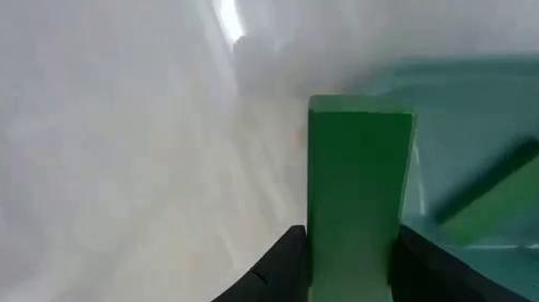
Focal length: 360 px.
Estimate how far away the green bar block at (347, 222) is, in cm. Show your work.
Real span ≈ 2.5 cm
Edges: (307, 222), (400, 224)
Span in the image = √((400 − 307)² + (224 − 222)²) = 93 px
Depth = focal length × real span / span in the image = 360 × 2.5 / 93 = 9.7 cm
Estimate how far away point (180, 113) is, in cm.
20.6
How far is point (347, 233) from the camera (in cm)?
9.6
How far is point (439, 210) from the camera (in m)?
0.24
